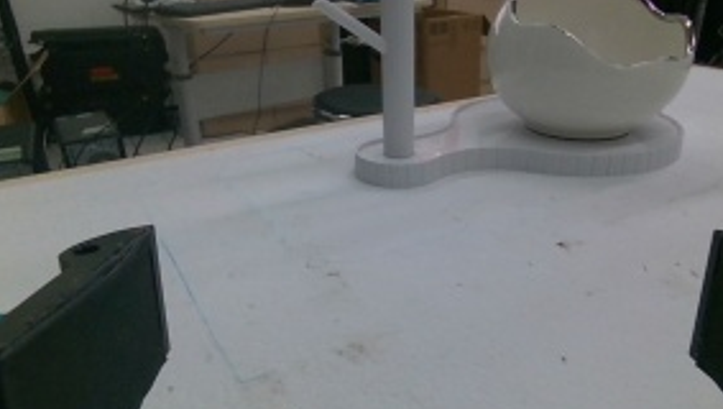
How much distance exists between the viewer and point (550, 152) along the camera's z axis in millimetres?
360

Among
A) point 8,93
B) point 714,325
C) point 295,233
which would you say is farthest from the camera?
point 8,93

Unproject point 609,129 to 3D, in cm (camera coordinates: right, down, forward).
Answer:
(16.5, -5.0, 36.6)

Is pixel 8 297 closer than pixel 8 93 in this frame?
Yes

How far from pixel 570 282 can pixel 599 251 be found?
3.5 cm

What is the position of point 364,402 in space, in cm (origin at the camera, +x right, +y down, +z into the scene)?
(0.1, 6.5, 18.0)

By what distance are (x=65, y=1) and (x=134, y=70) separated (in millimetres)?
763

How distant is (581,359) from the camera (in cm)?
19.5

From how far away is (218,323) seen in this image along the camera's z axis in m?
0.222

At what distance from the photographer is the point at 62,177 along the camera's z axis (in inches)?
14.98

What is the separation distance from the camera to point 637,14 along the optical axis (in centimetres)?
40.8

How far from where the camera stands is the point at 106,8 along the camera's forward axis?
2788mm

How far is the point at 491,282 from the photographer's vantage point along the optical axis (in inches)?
9.57

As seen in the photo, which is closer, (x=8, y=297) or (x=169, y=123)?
(x=8, y=297)

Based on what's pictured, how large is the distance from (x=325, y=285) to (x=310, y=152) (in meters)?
0.185

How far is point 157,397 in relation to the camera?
18.4cm

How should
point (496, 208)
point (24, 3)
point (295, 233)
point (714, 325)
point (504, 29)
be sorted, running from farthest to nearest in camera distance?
point (24, 3)
point (504, 29)
point (496, 208)
point (295, 233)
point (714, 325)

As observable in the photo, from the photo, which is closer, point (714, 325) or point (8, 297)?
point (714, 325)

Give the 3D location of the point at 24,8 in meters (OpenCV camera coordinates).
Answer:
(-1.551, -0.899, 2.594)

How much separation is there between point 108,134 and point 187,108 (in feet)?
1.037

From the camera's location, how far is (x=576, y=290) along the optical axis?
0.235m

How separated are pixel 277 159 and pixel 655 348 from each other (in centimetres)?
27.9

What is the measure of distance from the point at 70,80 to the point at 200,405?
251.2cm
